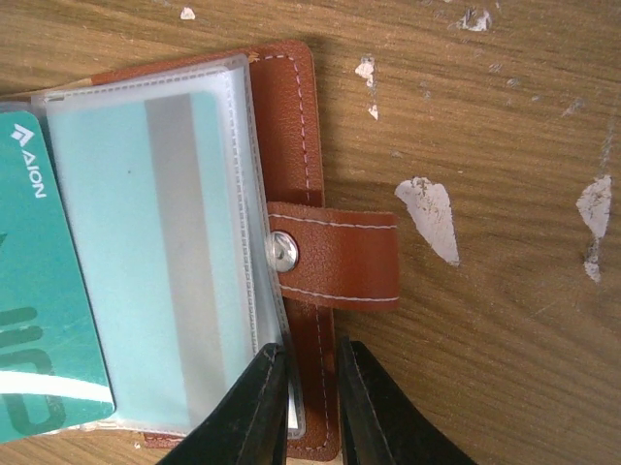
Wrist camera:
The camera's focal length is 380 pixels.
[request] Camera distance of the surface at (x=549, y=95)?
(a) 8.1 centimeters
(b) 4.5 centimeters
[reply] (a)
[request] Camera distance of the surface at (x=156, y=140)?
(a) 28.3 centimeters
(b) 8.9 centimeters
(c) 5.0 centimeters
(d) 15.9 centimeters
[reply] (b)
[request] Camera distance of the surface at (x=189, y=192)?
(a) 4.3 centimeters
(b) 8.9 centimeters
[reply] (b)
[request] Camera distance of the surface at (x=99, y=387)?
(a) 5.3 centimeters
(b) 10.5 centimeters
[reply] (b)
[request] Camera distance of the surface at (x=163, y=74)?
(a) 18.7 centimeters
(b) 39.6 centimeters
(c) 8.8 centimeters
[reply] (c)
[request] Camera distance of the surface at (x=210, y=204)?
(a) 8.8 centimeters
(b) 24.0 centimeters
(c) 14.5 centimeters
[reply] (a)
